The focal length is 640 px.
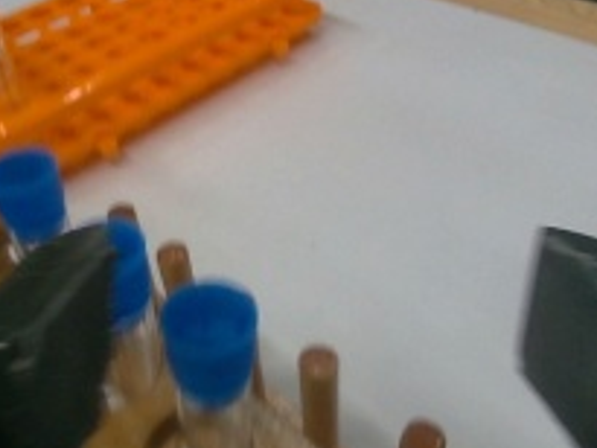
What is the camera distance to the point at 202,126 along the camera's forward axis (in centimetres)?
36.9

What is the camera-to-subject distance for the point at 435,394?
232 mm

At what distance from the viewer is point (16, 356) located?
0.062 meters

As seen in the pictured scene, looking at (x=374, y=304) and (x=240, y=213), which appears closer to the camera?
(x=374, y=304)

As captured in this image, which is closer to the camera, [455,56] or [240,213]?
[240,213]

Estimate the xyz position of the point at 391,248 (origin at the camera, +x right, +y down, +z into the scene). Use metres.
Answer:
(0.041, 0.011, 0.288)

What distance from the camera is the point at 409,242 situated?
29.0 cm

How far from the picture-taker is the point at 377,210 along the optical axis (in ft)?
1.006

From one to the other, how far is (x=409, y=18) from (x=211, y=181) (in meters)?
0.211

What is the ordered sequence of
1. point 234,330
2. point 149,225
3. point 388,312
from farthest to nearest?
point 149,225 → point 388,312 → point 234,330

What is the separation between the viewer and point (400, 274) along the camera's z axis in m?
0.276

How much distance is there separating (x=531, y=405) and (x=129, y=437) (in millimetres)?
154

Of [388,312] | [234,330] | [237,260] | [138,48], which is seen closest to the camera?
[234,330]

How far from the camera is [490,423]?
0.223 metres

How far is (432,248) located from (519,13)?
0.285 metres

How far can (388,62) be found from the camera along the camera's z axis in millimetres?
409

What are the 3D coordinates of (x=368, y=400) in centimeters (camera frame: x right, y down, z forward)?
(2.5, 6.4, 23.2)

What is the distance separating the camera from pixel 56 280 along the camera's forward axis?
7.6cm

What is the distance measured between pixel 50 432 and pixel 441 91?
1.135 feet

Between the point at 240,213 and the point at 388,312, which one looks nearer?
the point at 388,312

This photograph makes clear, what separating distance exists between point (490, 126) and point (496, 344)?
14.7cm

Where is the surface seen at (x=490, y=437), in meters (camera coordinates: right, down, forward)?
(0.065, 0.073, 0.219)

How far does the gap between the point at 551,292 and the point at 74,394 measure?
0.065 metres
